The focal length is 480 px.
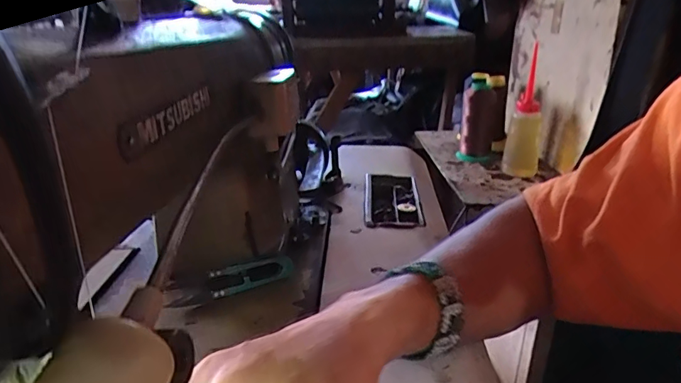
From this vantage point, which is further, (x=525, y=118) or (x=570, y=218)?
(x=525, y=118)

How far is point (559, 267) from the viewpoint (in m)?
0.341

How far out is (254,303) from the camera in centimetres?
37.3

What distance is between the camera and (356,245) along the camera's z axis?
45.6 cm

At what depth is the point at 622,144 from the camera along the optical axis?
32.7 cm

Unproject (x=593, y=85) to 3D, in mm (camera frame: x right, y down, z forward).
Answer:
(339, -142, 636)

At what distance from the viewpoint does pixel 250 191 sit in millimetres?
377

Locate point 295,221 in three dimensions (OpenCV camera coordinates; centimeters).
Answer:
(-4.5, 3.1, 47.9)

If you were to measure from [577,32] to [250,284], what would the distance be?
58.8 cm

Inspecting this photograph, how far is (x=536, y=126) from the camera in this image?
717 millimetres

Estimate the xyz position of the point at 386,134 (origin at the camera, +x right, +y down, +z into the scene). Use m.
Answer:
(0.197, -0.249, 2.060)

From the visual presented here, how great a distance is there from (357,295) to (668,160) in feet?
0.646

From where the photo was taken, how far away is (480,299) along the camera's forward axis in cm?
31.3

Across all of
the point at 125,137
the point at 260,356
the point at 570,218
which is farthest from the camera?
the point at 570,218

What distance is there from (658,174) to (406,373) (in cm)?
19.4

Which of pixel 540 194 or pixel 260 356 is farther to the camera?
pixel 540 194

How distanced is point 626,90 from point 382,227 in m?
0.366

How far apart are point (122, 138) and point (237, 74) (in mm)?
229

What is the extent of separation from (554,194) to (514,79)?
1.890 feet

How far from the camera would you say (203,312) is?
1.193 feet

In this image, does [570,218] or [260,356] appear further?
[570,218]

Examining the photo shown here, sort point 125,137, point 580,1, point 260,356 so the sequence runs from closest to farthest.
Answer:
point 125,137 < point 260,356 < point 580,1

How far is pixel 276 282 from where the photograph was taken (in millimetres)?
393
